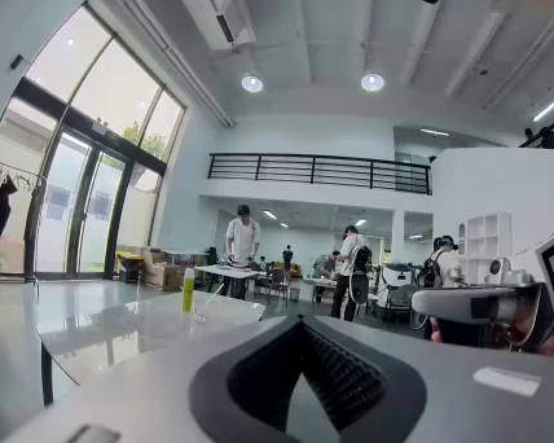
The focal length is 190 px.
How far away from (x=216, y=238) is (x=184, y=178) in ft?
7.797

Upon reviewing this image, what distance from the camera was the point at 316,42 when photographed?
3.669 meters

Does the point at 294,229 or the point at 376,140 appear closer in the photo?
the point at 376,140

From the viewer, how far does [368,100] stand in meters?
4.613

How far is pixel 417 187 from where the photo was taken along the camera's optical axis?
4153 millimetres

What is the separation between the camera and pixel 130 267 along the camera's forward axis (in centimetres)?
338.4

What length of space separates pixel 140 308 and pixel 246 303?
70.1cm

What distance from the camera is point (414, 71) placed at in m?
3.781

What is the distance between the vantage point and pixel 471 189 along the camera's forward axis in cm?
237.6

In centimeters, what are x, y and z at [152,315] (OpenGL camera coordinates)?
(-63.5, -46.7, -85.8)

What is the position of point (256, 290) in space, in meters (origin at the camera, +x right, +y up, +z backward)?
(-0.509, -1.704, -4.683)

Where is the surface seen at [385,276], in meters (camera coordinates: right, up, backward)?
(1.947, -1.016, -3.160)

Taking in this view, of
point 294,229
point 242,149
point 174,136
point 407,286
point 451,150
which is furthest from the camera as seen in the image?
point 294,229

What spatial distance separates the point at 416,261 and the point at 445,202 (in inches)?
202.38

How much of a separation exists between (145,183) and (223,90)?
12.021 feet

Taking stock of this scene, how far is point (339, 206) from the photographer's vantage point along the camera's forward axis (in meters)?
4.425

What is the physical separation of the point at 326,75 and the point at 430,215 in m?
4.846

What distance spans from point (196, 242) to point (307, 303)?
3.463 metres

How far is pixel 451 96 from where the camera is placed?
3.892 metres

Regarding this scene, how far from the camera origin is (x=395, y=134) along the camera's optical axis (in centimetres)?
559.9

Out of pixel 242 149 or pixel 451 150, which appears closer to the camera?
pixel 451 150

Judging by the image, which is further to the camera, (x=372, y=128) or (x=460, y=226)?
(x=372, y=128)

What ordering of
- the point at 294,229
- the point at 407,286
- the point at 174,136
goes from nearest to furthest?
the point at 407,286 < the point at 174,136 < the point at 294,229
